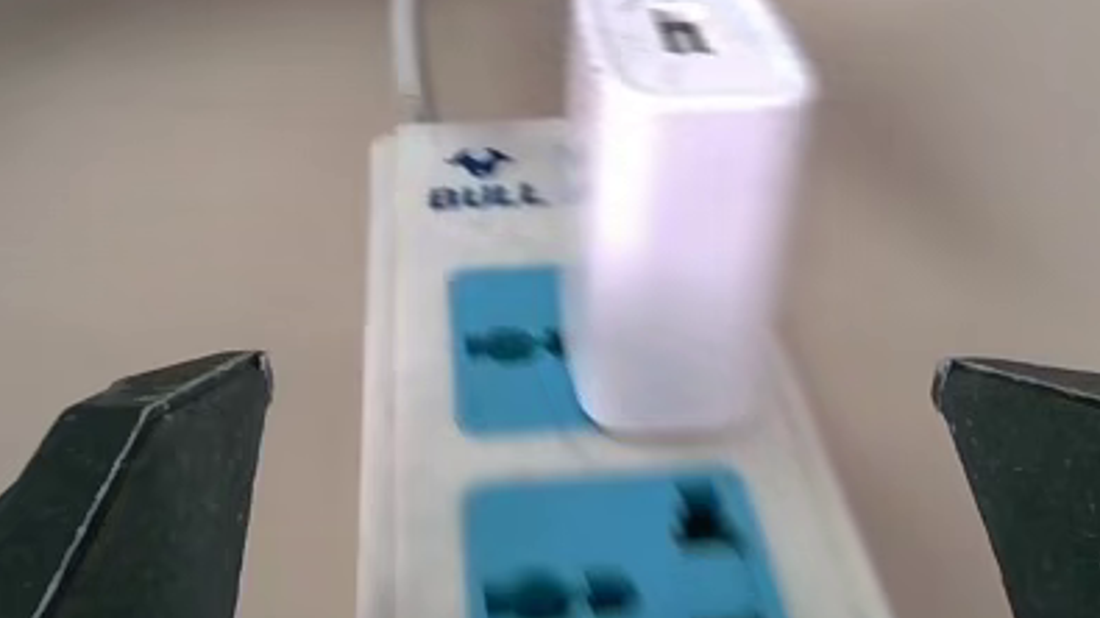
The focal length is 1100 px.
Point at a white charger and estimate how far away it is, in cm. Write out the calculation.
Position in the image: (689, 73)
Edge pixels: (581, 199), (793, 201)
Size in pixels = √((793 - 581)² + (201 - 199)²) = 212 px
True size ≈ 2.6 cm
Distance = focal length · true size / size in pixels = 1100 · 2.6 / 212 = 13.5 cm
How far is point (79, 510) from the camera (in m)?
0.067
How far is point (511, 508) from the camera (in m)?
0.148
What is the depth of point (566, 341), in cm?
16.3
